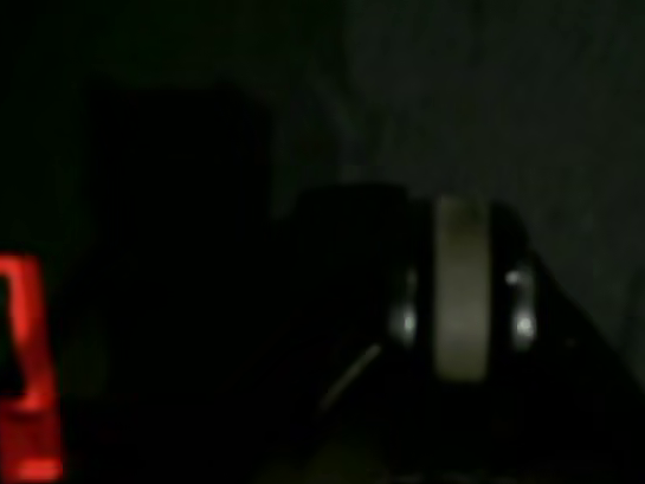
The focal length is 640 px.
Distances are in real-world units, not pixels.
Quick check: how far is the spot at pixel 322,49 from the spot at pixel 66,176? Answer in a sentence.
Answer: Measured point to point, the spot at pixel 322,49 and the spot at pixel 66,176 are 2.9 in apart.
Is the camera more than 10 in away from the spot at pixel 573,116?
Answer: no
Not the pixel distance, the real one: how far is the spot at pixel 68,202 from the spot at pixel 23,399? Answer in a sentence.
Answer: In the real scene, the spot at pixel 68,202 and the spot at pixel 23,399 are separated by 2.0 in, point to point.
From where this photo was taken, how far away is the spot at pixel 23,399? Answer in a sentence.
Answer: Along the camera's viewing axis, the spot at pixel 23,399 is 7.0 in out.
